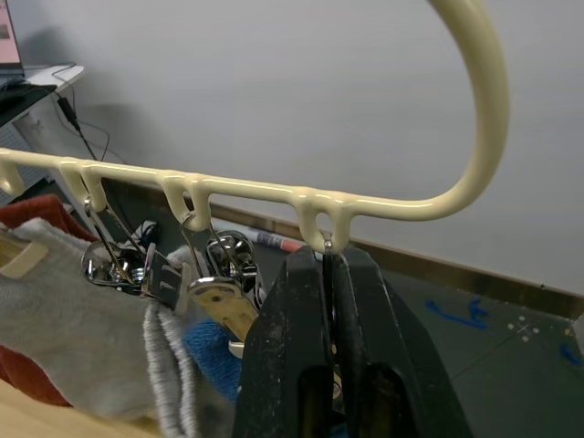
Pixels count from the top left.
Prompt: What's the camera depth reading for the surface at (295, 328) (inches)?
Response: Roughly 2.6 inches.

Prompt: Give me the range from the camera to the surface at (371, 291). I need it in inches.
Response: Looks like 2.9 inches.

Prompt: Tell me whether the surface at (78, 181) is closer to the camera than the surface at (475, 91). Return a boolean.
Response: false

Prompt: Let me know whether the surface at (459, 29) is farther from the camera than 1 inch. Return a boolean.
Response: true

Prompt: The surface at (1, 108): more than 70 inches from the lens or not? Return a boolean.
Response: false

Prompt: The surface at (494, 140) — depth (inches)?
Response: 3.0 inches from the camera.

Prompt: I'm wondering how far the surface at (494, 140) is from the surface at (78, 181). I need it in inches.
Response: About 4.9 inches, straight-line.

